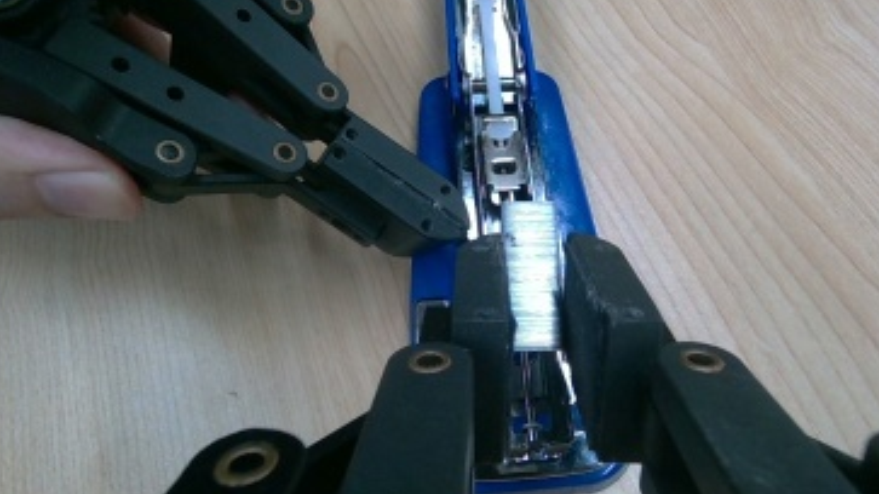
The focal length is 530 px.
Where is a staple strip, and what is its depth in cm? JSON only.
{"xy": [531, 279], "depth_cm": 9.6}
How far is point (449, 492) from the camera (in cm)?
5.0
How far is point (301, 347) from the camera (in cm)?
15.3
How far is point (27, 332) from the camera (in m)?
0.154
